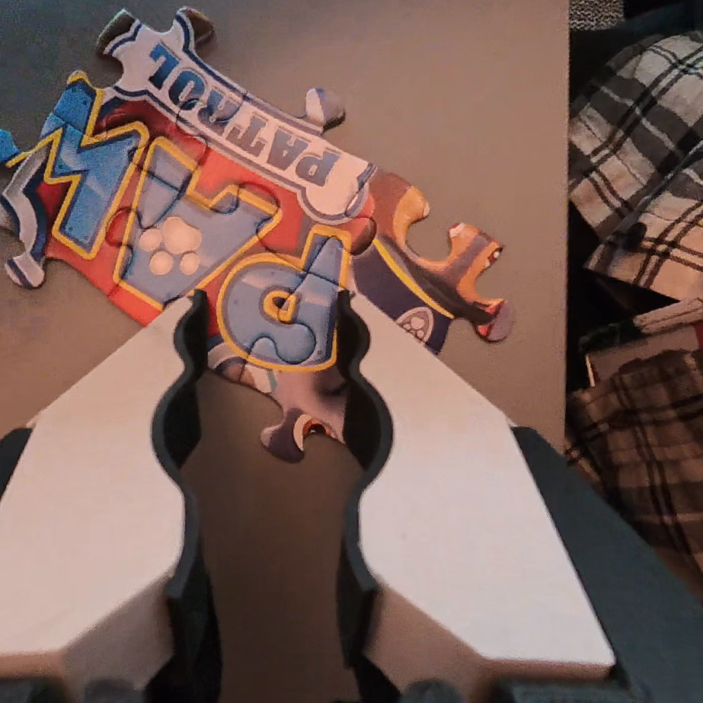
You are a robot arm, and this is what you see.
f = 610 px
At what distance from the camera does pixel x=360, y=573 appear? A rough figure will do. Answer: Around 7 cm
At what distance from the camera does pixel x=146, y=50 appear? A rough figure will do. Answer: Around 15 cm
At what distance from the camera does pixel x=212, y=650 appear? A rough figure will do. Answer: Around 14 cm
At what distance from the camera does pixel x=696, y=1 appear? A rough figure will do. Answer: Around 44 cm
At what distance from the camera does pixel x=525, y=494 appear? A rough figure will do. Answer: Around 8 cm
